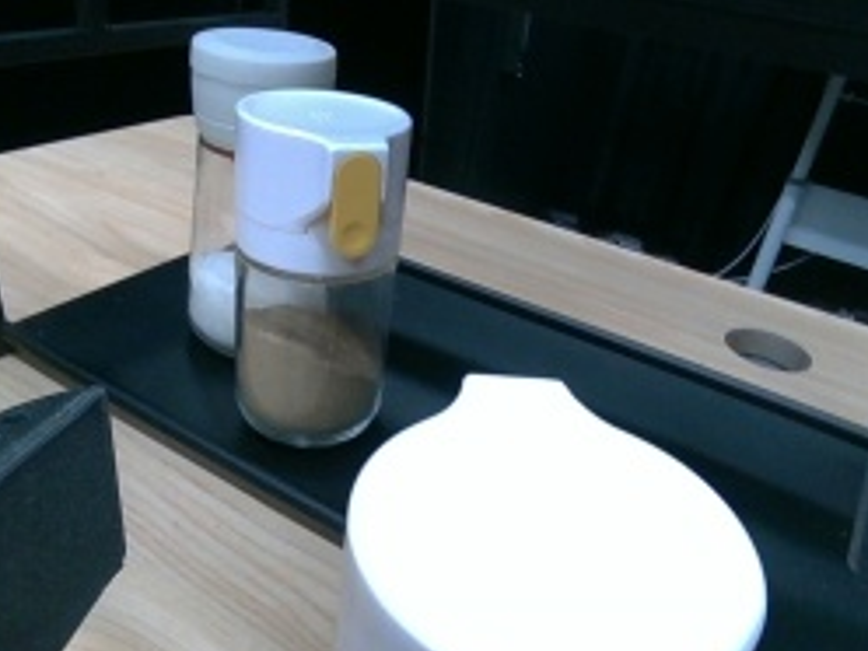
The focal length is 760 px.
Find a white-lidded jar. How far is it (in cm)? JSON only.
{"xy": [533, 624], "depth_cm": 9.3}
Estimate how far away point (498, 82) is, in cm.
151.0
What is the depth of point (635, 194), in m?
2.107
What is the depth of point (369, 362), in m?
0.290
